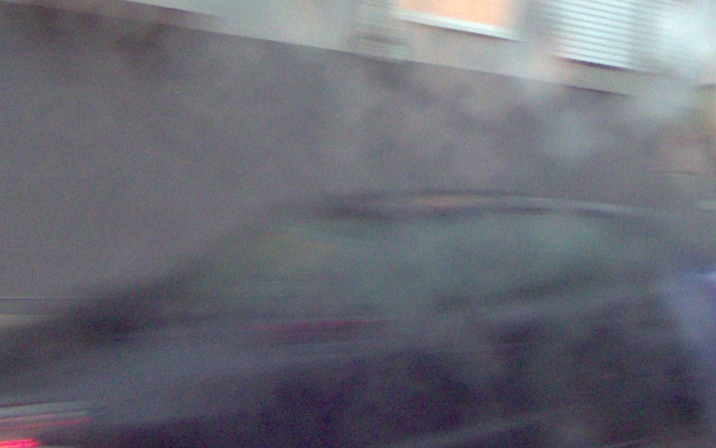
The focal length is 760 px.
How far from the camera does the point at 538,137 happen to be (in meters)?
8.26

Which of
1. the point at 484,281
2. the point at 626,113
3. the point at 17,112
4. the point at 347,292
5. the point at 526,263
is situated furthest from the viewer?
the point at 626,113

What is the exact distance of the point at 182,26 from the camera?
22.5 ft

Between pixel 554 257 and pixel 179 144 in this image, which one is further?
pixel 179 144

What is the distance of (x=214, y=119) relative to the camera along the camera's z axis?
701 cm

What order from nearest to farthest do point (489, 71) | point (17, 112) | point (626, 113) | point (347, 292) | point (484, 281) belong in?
point (347, 292) < point (484, 281) < point (17, 112) < point (489, 71) < point (626, 113)

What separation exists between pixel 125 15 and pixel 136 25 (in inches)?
5.2

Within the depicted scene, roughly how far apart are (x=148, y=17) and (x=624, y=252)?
4667 millimetres

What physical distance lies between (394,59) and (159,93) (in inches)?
87.7

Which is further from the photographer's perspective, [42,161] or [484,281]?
[42,161]

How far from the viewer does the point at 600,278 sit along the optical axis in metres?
3.53

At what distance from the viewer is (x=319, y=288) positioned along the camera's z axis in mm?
3007

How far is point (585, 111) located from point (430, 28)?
6.99 feet

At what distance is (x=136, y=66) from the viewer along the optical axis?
6.81 metres

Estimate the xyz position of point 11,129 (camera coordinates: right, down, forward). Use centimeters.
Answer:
(-277, -75, 654)

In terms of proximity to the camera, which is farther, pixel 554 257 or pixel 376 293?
pixel 554 257

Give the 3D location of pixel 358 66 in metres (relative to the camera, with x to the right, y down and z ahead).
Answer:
(0.02, -1.46, 7.33)

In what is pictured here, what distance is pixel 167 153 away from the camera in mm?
6928

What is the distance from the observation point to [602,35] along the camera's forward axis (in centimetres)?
832

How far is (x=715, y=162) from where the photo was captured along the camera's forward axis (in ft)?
32.8

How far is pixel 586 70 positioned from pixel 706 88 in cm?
1734

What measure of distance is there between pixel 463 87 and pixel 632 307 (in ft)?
14.6

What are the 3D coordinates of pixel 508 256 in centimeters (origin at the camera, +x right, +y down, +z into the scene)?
(73, 15, 360)
